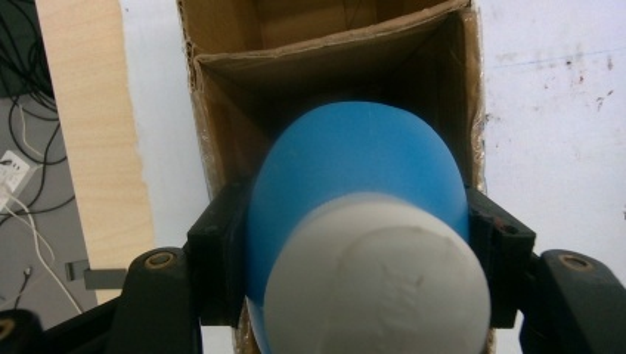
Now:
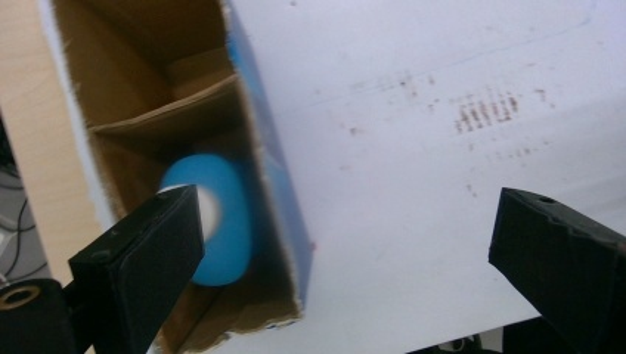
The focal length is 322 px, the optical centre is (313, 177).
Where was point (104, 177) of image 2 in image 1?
[206, 142]
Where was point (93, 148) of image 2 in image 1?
[196, 89]
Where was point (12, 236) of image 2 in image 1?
[37, 168]
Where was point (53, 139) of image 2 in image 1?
[100, 70]
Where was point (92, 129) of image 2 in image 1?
[200, 57]
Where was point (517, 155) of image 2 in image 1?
out of view
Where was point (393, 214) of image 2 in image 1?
hidden
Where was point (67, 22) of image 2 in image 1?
out of view
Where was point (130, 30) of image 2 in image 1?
out of view
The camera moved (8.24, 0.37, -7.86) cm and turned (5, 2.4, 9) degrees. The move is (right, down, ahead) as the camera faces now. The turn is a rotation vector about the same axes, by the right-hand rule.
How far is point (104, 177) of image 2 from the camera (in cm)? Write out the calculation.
Same point in image 1: (206, 142)
Lens distortion: small
Corrected for the turn = (206, 142) rotated by (-5, -2.4, -9) degrees = (189, 188)
Disparity in x = 189 - 104 = 85 px
Pixels from centre = 189 - 313 = -124 px
Depth = (focal length · move right - pixels from centre · move ahead) / disparity = (322 · 8.24 - (-124) · (-7.86)) / 85 = (2653.28 - 974.64) / 85 = 1678.64 / 85 = 19.7 cm
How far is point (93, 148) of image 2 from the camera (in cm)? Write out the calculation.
Same point in image 1: (196, 89)
Lens distortion: small
Corrected for the turn = (196, 89) rotated by (-5, -2.4, -9) degrees = (173, 137)
Disparity in x = 173 - 93 = 80 px
Pixels from centre = 173 - 313 = -140 px
Depth = (focal length · move right - pixels from centre · move ahead) / disparity = (322 · 8.24 - (-140) · (-7.86)) / 80 = (2653.28 - 1100.4) / 80 = 1552.88 / 80 = 19.4 cm
